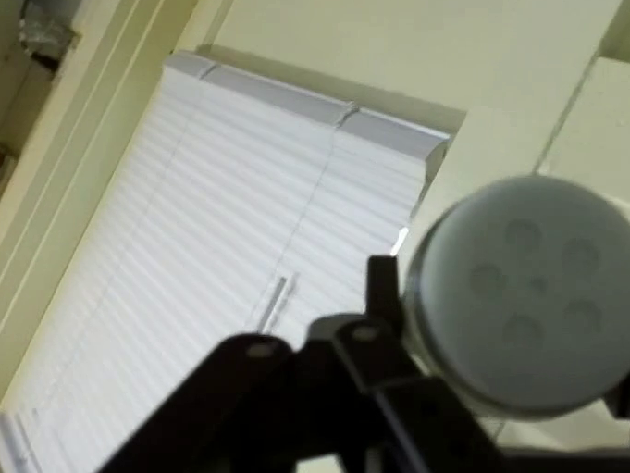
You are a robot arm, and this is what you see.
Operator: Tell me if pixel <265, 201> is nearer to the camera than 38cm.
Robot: Nope
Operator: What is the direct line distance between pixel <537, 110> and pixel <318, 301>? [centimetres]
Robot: 34.0cm
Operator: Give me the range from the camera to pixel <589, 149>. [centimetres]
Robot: 46.1cm
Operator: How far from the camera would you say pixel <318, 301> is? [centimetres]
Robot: 75.0cm
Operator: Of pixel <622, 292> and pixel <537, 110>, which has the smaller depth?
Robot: Pixel <622, 292>
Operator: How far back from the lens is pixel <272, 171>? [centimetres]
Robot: 88.1cm
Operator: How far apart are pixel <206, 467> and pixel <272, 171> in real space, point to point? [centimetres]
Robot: 79.7cm
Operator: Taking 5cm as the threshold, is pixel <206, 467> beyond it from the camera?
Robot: Yep
